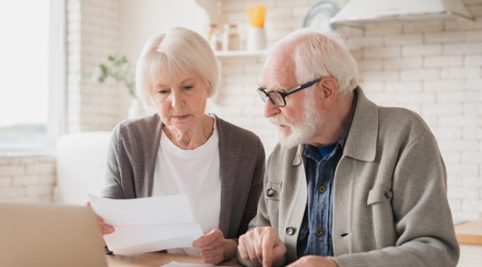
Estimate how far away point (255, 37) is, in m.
4.492
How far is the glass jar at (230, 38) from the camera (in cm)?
466.4
